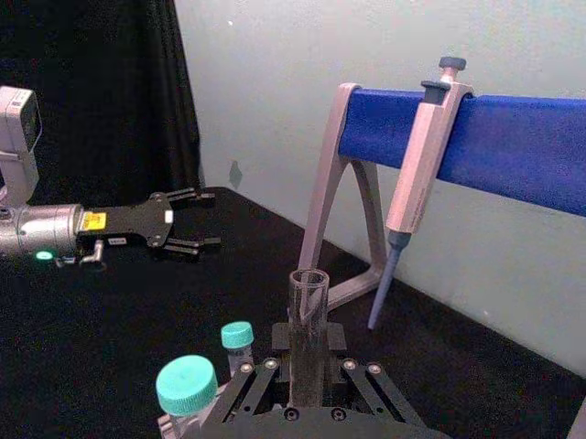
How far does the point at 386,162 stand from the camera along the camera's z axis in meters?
0.333

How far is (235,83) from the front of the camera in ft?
2.519

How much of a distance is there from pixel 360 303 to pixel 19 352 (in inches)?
15.96

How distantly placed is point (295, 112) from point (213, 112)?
0.334 m

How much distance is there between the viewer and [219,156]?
934 mm

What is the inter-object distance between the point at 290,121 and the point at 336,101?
11.07 inches

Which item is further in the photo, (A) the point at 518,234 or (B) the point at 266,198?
(B) the point at 266,198

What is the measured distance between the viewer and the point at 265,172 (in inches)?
30.29

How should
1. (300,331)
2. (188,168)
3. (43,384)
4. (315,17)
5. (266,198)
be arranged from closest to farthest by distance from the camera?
(300,331) < (43,384) < (315,17) < (266,198) < (188,168)

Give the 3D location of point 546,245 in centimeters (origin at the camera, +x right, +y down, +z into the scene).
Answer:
(25.4, 2.6, 35.6)

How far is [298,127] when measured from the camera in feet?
2.090

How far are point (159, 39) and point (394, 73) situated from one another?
27.33 inches

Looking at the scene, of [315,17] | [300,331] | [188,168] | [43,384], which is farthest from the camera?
[188,168]

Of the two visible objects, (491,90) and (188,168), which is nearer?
(491,90)

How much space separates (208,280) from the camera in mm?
533

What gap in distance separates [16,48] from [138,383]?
2.622ft

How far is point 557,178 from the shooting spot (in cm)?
22.5

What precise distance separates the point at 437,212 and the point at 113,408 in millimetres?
409

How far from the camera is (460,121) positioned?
0.275 m

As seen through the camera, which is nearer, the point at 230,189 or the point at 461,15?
the point at 461,15

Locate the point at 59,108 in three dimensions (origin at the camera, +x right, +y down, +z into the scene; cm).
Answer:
(-54.3, -26.2, 83.9)

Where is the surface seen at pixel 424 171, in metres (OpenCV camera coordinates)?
(0.103, -0.037, 0.277)

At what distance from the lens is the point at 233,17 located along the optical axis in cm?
69.9
